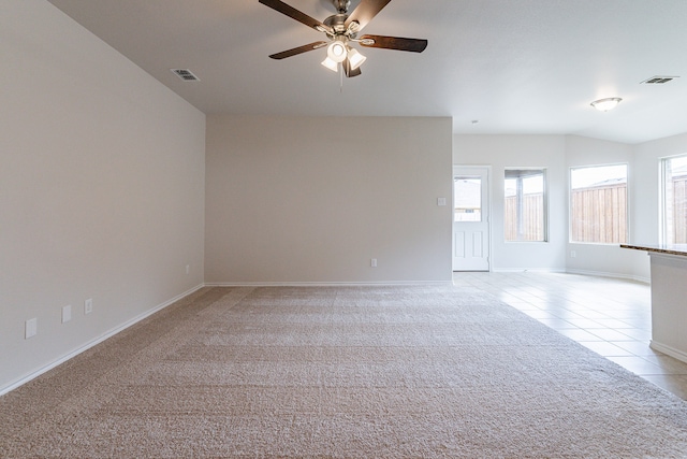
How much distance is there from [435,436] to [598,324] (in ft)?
8.71

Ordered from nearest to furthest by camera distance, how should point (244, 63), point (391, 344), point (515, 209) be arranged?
point (391, 344)
point (244, 63)
point (515, 209)

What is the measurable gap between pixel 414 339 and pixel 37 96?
3.35 metres

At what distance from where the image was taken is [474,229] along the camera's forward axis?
20.1ft

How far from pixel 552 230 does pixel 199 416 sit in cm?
662

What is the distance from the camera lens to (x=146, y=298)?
3355 millimetres

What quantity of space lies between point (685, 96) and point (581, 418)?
462 centimetres

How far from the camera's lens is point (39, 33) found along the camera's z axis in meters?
2.15

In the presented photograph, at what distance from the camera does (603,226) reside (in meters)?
5.72

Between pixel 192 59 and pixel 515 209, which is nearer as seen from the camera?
pixel 192 59

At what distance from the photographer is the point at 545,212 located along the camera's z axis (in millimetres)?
6156

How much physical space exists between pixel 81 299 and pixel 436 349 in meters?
2.88

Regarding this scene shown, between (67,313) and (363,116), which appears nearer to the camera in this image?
(67,313)

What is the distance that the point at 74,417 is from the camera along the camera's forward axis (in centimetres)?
165

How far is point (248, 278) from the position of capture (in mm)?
4785

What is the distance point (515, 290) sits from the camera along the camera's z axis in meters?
4.56

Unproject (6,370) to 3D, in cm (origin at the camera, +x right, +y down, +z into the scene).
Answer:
(-209, 87, 193)

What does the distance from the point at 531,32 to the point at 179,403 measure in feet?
12.2

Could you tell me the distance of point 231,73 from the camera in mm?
3342

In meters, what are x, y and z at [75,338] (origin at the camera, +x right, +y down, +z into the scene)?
(-2.11, 0.85, 2.45)

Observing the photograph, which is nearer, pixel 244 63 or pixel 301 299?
pixel 244 63

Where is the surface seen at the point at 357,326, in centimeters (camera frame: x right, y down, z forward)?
(14, 95, 304)

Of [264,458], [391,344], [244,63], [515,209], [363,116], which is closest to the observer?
[264,458]
